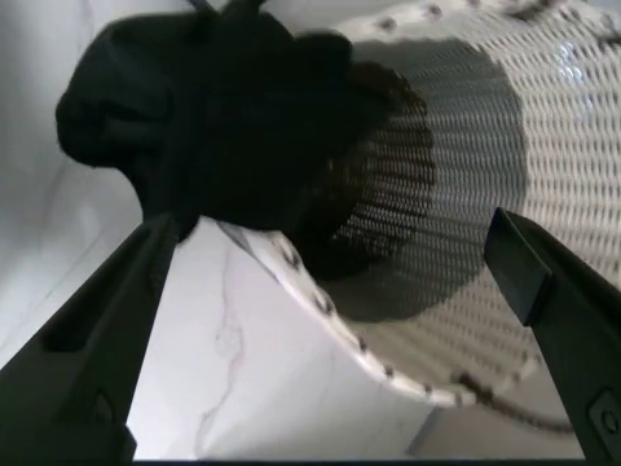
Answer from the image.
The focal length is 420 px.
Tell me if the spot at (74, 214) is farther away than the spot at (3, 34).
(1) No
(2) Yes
2
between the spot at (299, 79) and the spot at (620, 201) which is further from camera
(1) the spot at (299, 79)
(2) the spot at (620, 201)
2
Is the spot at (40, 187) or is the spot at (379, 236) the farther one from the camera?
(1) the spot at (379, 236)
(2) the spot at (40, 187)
1
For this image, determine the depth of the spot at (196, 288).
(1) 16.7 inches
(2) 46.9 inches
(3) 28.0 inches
3
